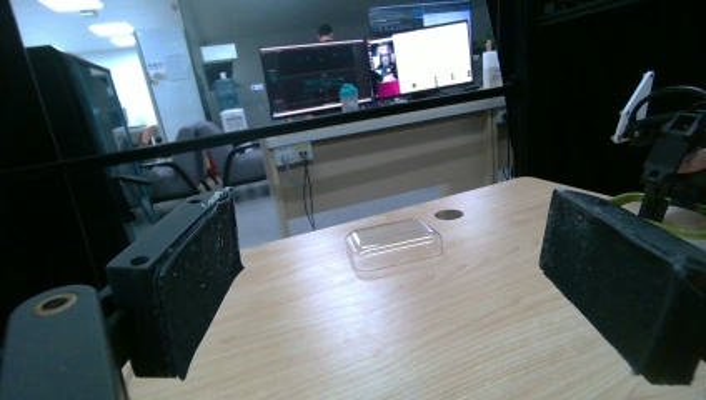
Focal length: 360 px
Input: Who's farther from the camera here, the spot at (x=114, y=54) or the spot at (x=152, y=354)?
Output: The spot at (x=114, y=54) is the more distant one.
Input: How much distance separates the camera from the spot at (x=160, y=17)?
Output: That's 3.37 m.
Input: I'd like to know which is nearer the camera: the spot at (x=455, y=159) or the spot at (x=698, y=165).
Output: The spot at (x=698, y=165) is nearer the lens.
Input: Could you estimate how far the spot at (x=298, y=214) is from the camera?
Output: Around 1.39 m.
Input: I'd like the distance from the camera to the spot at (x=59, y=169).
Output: Depth: 0.80 m.
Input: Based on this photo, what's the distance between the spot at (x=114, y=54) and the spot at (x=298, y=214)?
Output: Roughly 3.19 m.
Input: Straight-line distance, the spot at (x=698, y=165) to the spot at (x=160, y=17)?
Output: About 4.06 m, straight-line.
